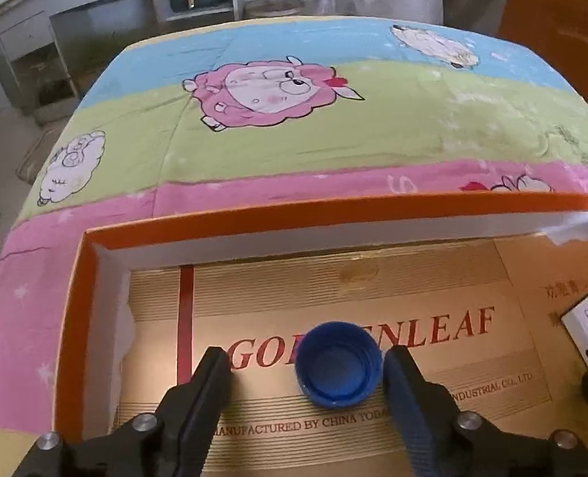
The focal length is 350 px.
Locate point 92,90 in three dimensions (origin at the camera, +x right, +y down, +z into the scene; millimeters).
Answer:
(-197, -148, 274)

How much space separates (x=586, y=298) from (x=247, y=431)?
0.528 feet

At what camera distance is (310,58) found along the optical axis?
27.0cm

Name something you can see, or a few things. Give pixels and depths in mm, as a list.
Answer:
- sheep-print cloth (312, 114): 219 mm
- blue bottle cap (337, 372): 116 mm
- orange-rimmed box (346, 208): 131 mm

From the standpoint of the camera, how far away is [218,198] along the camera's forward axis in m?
0.175

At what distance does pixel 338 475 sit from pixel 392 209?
0.101 meters

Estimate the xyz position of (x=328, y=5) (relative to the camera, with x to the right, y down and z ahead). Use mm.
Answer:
(96, -721, 886)

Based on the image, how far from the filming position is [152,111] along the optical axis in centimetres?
23.3

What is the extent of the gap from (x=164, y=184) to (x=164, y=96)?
0.352ft

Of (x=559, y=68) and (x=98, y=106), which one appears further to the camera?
(x=559, y=68)

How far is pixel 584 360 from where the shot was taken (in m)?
0.111

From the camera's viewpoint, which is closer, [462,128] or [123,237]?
[123,237]

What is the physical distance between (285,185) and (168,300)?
83 millimetres

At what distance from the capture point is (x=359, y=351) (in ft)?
0.387

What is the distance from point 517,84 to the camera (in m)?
0.268

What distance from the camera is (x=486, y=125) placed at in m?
0.215

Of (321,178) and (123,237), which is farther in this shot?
(321,178)

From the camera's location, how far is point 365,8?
0.990m
